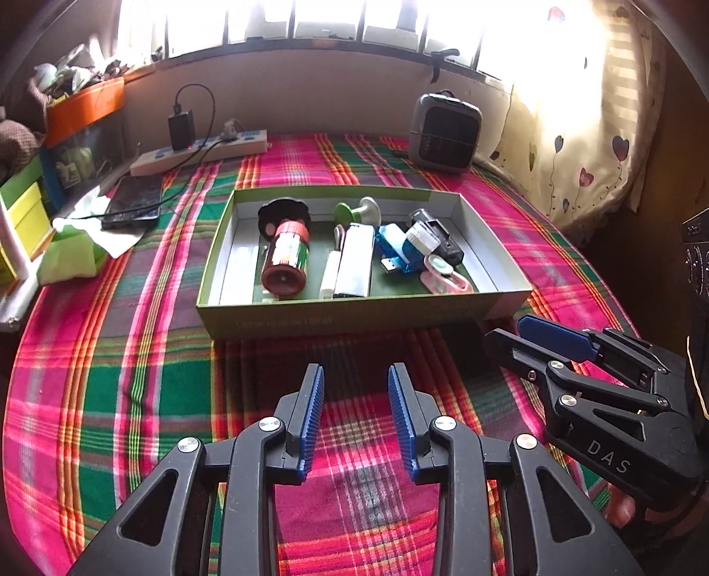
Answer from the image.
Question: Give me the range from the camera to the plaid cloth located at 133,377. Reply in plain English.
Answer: The depth is 13.6 centimeters.

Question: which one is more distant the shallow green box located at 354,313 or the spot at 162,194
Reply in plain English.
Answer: The spot at 162,194.

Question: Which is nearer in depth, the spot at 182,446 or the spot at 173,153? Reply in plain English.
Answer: The spot at 182,446.

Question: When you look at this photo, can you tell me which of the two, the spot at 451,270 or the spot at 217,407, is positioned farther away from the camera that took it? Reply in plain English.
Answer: I'd go with the spot at 451,270.

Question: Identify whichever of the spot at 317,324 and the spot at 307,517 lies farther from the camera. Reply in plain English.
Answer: It's the spot at 317,324.

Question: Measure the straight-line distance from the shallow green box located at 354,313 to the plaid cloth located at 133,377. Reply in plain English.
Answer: Looks like 16.0 centimeters.

